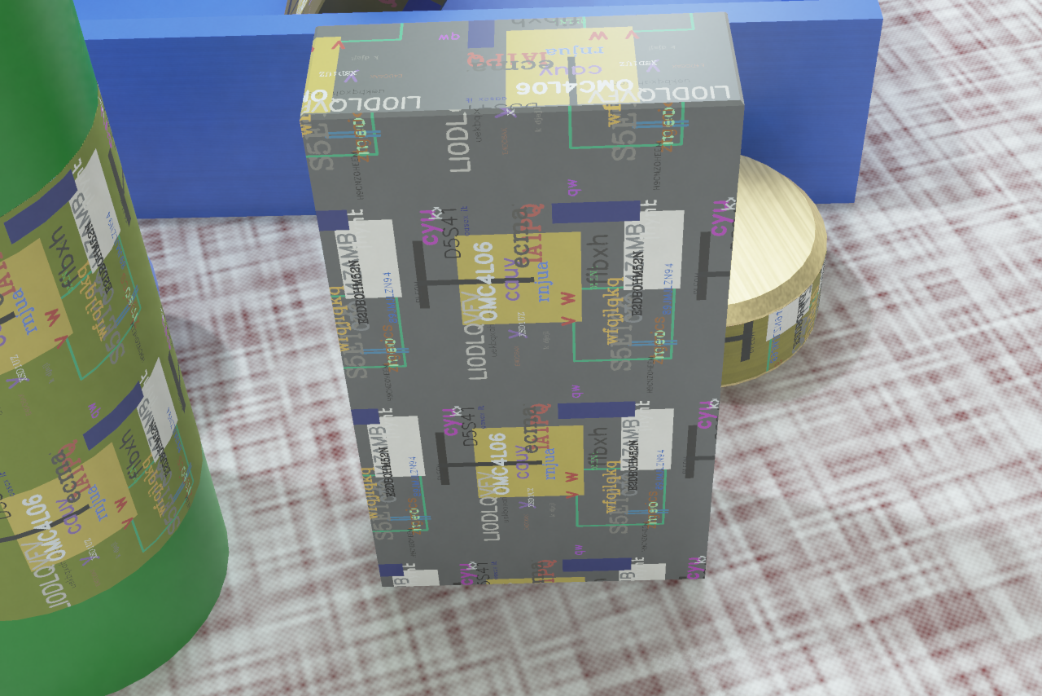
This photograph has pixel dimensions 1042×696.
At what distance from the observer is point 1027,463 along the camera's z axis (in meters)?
0.432

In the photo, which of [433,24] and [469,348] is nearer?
[433,24]

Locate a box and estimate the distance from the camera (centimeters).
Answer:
(530, 286), 32.9 centimeters

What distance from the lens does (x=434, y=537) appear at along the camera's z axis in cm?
39.3

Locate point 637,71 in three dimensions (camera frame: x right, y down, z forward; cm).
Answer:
(2.4, -5.7, 30.3)

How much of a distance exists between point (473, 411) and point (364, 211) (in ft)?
0.218

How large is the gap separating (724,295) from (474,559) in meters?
0.114

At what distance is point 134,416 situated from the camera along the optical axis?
34.4 centimetres

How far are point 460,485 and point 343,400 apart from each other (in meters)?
0.094

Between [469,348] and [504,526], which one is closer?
[469,348]

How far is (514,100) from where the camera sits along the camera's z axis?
29.7 centimetres

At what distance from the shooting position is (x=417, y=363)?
34.6 cm

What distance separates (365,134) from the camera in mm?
299

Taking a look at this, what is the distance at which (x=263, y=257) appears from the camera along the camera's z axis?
1.673 ft

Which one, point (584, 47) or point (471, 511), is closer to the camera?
point (584, 47)

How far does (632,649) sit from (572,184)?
0.469 feet

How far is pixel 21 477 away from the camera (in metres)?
0.327

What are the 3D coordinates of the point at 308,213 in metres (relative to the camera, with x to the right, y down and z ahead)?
(-0.075, -0.048, 0.525)
